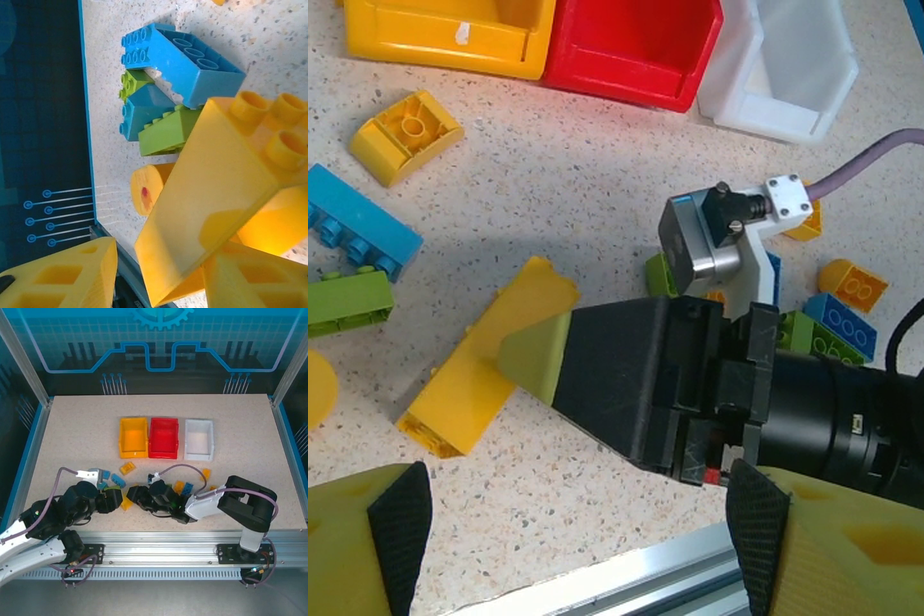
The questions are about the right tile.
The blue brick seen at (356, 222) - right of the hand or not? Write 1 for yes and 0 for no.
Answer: 0
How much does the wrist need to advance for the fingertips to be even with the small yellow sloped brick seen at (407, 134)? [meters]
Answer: 0.226 meters from the fingertips.
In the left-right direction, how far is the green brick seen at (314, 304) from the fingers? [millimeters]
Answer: 123 millimeters left to line up with the green brick seen at (314, 304).
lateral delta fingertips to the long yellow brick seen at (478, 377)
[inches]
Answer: 2.1 inches left.
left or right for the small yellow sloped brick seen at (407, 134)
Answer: Left, that's it.
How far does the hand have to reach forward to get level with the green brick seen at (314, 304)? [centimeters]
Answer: That'd be 13.4 centimeters.
